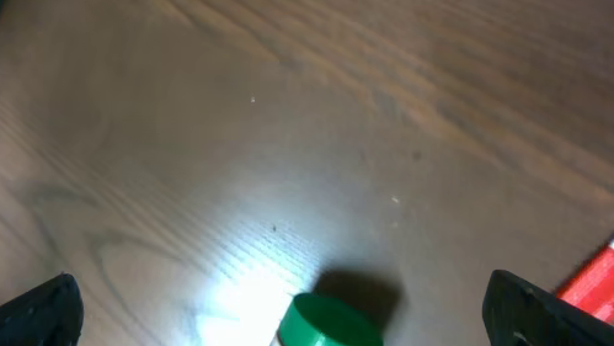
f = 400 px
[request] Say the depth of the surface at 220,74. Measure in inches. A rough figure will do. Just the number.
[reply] 13
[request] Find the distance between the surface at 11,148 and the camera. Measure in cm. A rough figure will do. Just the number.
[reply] 38
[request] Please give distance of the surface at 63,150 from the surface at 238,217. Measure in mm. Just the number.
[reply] 191
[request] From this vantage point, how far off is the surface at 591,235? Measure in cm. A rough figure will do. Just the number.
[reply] 27
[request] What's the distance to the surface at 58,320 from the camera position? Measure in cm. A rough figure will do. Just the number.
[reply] 8
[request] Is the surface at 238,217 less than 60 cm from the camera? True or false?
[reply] true
